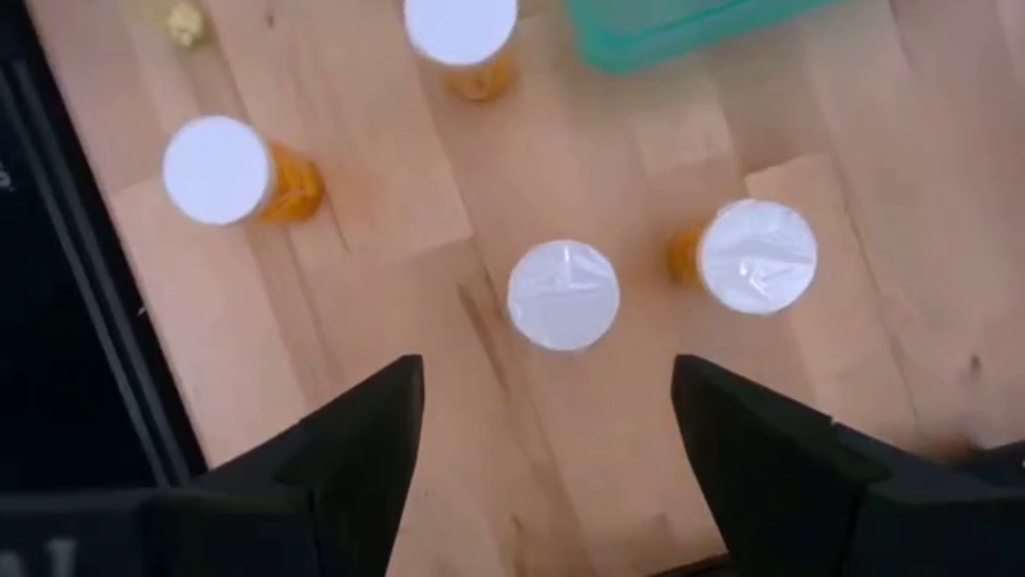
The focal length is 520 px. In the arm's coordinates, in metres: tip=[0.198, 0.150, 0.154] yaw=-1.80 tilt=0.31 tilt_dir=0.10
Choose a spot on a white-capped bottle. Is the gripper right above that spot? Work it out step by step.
White-capped bottle: at (562, 295)
Spot straight below the gripper: (564, 321)
Error right in the image ≈ -0.001 m
Error up in the image ≈ 0.010 m
Image right, in the arm's axes = (cos(yaw), sin(yaw)) = (cos(-1.80), sin(-1.80)) = (-0.227, -0.974)
Image up, in the arm's axes = (-sin(yaw), cos(yaw)) = (0.974, -0.227)
Move = error right × image right + error up × image up = -0.001 × (-0.227, -0.974) + 0.010 × (0.974, -0.227) = (0.010, -0.001) m
Goal = tip + move = (0.198, 0.150) + (0.010, -0.001) = (0.208, 0.149) m
Distance to move = √(0.010² + (-0.001)²) = 0.010 m
Lined up (within 0.02 m)? 0.010 < 0.02, so yes
